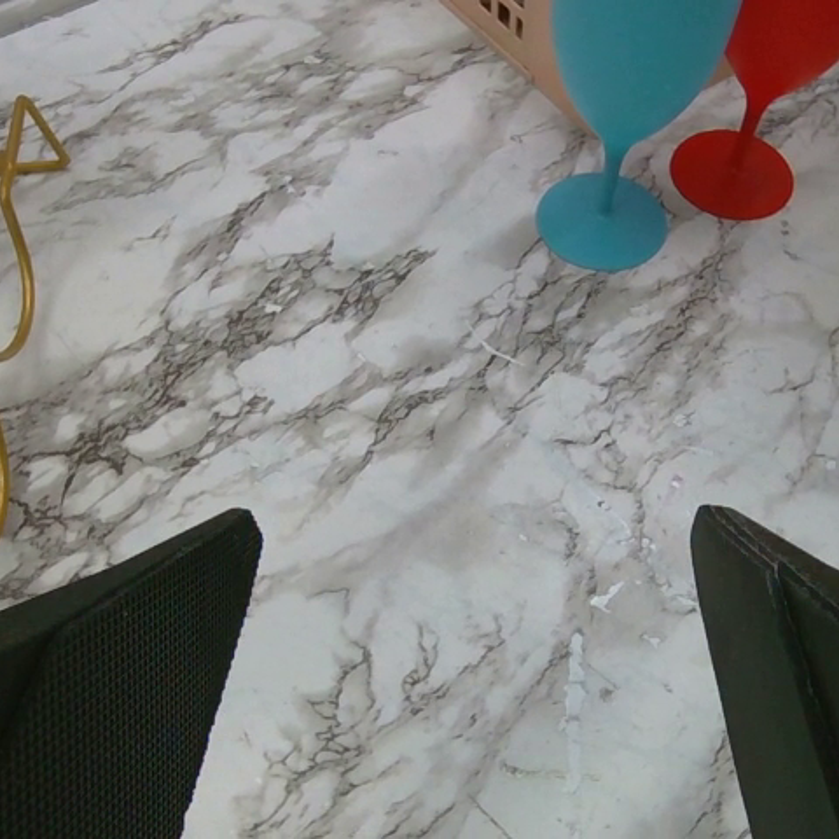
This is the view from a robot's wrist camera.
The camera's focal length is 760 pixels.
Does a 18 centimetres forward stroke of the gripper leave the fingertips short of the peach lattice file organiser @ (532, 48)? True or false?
True.
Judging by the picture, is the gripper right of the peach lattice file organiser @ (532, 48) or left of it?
Left.
